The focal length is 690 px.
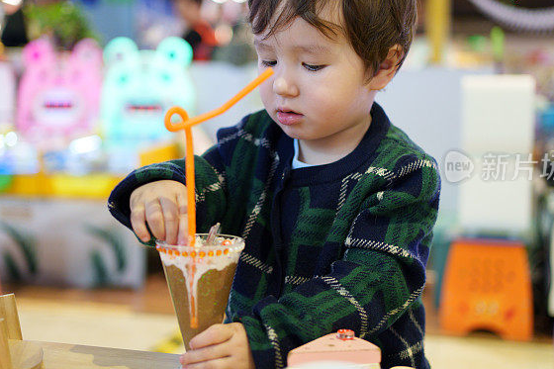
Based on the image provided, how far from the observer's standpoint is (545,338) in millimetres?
3046

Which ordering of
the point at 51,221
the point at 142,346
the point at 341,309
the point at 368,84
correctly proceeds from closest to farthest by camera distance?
the point at 341,309 < the point at 368,84 < the point at 142,346 < the point at 51,221

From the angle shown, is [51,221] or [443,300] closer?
[443,300]

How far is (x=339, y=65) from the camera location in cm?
85

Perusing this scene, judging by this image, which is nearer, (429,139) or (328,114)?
(328,114)

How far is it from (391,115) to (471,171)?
773 mm

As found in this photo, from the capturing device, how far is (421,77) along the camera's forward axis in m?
3.71

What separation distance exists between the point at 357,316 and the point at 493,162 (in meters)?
2.30

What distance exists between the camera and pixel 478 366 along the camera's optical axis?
2.70m

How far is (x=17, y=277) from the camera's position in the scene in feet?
12.1

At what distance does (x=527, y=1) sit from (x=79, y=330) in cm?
756

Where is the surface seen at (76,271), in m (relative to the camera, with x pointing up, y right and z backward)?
(-0.46, -1.07, -3.66)

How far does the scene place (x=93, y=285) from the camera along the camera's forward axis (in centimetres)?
366

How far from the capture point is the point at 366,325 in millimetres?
786

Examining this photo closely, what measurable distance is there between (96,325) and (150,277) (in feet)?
2.20

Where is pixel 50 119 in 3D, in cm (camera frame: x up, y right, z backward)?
(36, -123, -372)

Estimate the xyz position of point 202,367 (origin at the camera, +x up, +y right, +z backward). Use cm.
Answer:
(-19, -8, -71)

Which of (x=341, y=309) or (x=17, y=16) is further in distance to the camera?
(x=17, y=16)

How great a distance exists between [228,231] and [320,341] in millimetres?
367

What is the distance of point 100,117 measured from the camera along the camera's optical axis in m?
3.79

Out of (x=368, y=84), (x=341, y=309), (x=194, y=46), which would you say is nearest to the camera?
(x=341, y=309)

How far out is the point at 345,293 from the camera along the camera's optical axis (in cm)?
78

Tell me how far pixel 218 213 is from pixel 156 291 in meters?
2.70
